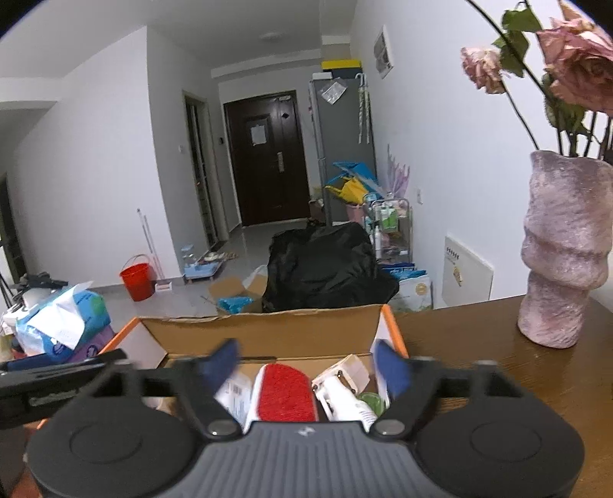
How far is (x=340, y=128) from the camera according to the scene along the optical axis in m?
2.502

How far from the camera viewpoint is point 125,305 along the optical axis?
2417 millimetres

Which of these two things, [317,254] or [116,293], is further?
[116,293]

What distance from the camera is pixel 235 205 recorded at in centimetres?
453.6

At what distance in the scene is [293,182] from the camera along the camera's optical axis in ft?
14.482

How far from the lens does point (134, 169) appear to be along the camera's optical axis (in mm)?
2184

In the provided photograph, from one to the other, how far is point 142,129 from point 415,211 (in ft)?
7.909

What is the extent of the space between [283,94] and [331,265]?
12.360ft

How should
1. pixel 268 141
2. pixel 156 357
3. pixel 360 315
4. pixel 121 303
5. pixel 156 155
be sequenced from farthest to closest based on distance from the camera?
1. pixel 268 141
2. pixel 121 303
3. pixel 156 155
4. pixel 156 357
5. pixel 360 315

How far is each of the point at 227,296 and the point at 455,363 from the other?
164.2 centimetres

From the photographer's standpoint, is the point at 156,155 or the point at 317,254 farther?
the point at 156,155

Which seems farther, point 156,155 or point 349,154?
point 349,154

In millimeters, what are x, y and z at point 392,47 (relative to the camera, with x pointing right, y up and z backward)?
(548, 1486, -1343)

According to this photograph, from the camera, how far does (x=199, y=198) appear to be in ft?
10.822

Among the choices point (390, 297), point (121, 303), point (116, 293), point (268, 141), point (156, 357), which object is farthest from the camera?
point (268, 141)

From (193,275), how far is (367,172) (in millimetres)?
1871

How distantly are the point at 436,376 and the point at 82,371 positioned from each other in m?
0.170

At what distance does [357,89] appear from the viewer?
2318 mm

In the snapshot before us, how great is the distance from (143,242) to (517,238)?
2.863m

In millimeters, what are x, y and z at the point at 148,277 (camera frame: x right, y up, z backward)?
(-1581, -9, -2539)

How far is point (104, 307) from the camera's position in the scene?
1.126 feet

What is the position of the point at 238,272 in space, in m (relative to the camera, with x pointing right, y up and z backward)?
(-0.680, 0.040, -2.765)

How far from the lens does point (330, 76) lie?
2.296 meters
